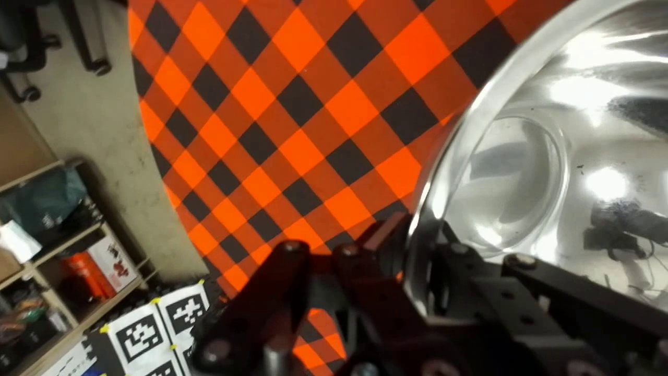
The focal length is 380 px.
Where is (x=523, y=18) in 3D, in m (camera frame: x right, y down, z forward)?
(0.138, -0.124, 0.280)

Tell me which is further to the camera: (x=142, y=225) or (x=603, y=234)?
(x=142, y=225)

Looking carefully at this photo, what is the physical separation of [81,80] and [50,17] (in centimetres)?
25.8

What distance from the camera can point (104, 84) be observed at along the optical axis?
5.345 feet

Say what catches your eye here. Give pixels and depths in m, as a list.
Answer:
- shiny metal bowl [589, 141]: 0.176 m

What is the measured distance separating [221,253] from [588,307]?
0.54 meters

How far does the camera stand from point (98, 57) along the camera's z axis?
1552 millimetres

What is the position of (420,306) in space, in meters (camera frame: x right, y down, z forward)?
(0.021, 0.029, 0.093)

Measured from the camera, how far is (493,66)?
303 mm

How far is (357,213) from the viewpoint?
432 millimetres

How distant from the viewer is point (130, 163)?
1802 millimetres

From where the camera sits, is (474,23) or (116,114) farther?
(116,114)

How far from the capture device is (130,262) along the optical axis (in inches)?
83.38

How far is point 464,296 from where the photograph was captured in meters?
0.11

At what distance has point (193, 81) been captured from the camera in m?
0.44

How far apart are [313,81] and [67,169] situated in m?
2.08

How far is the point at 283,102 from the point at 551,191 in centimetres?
28.3

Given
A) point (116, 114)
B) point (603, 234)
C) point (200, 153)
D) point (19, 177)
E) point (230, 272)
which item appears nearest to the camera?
point (603, 234)
